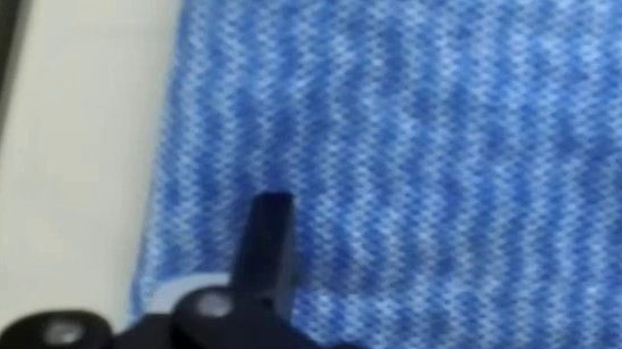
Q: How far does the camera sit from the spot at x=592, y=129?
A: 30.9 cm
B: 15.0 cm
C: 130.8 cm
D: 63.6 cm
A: B
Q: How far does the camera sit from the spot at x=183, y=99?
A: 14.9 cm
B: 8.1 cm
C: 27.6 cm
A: A
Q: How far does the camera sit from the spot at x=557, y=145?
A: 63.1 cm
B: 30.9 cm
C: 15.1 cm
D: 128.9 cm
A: C
